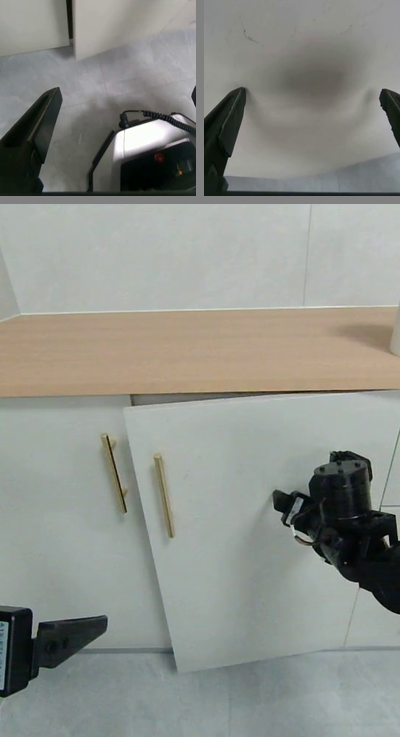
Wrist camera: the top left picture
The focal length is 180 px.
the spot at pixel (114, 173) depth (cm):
50.9
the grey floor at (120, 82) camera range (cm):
79.1
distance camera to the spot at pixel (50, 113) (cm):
12.7
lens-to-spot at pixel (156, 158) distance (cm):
54.0
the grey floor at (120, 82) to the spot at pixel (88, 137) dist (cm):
27.9
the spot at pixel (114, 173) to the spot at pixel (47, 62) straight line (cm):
50.5
